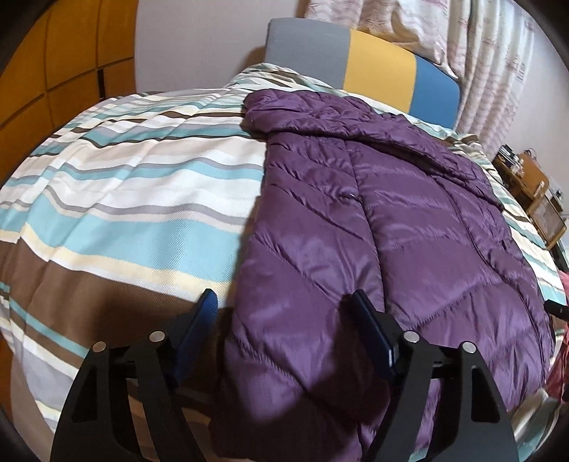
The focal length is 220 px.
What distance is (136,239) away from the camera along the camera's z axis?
0.441ft

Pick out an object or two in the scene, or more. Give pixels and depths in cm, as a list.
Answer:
- purple jacket (373,231): 15.3 cm
- striped duvet (124,185): 17.8 cm

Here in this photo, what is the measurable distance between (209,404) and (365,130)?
319 millimetres

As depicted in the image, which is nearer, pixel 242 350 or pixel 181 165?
pixel 242 350

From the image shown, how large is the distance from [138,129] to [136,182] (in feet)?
0.55

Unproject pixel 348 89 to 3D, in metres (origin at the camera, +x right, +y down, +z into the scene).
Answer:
(0.296, -0.703, 0.834)

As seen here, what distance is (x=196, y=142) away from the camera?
24.4cm

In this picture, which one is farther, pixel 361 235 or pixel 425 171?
pixel 425 171

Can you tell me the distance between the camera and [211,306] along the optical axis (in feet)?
0.35

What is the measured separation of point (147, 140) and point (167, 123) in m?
0.06

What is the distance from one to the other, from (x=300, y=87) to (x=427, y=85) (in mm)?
786

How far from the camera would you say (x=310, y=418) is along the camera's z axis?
0.07 meters

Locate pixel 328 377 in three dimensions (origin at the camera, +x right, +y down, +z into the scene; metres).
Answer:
(0.020, 0.066, 0.087)

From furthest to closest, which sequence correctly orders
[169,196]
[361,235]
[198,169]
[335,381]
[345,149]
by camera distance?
1. [345,149]
2. [198,169]
3. [169,196]
4. [361,235]
5. [335,381]

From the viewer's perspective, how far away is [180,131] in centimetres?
26.4

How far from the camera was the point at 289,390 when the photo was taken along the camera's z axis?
0.08 meters

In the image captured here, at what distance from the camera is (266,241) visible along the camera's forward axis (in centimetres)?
13.2

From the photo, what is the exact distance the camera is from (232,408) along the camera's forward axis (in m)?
0.08
